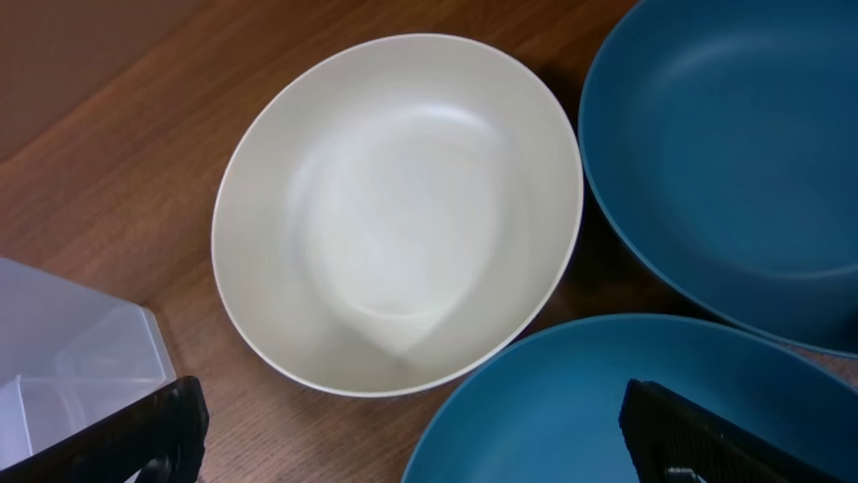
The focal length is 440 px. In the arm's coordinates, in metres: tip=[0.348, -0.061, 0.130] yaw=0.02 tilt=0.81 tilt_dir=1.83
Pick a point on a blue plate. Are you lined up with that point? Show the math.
Blue plate: at (526, 427)
Going straight down, the gripper lands at: (484, 399)
Gap right in the image ≈ 0.017 m
Gap up in the image ≈ -0.012 m
Image right, in the arm's axes = (cos(yaw), sin(yaw)) = (cos(0.02), sin(0.02)) = (1.000, 0.020)
Image up, in the arm's axes = (-sin(yaw), cos(yaw)) = (-0.020, 1.000)
Move = gap right × image right + gap up × image up = 0.017 × (1.000, 0.020) + (-0.012) × (-0.020, 1.000) = (0.017, -0.012) m
Goal = tip + move = (0.348, -0.061) + (0.017, -0.012) = (0.365, -0.073) m
Length of the move = √(0.017² + (-0.012)²) = 0.021 m
Lined up (within 0.02 m)? 0.021 ≥ 0.02, so no
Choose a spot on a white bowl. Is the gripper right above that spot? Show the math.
White bowl: at (400, 196)
Going straight down, the gripper lands at: (484, 399)
Gap right in the image ≈ -0.053 m
Gap up in the image ≈ 0.121 m
Image right, in the arm's axes = (cos(yaw), sin(yaw)) = (cos(0.02), sin(0.02)) = (1.000, 0.020)
Image up, in the arm's axes = (-sin(yaw), cos(yaw)) = (-0.020, 1.000)
Move = gap right × image right + gap up × image up = -0.053 × (1.000, 0.020) + 0.121 × (-0.020, 1.000) = (-0.055, 0.120) m
Goal = tip + move = (0.348, -0.061) + (-0.055, 0.120) = (0.293, 0.059) m
Length of the move = √((-0.055)² + 0.120²) = 0.132 m
Lined up (within 0.02 m)? 0.132 ≥ 0.02, so no
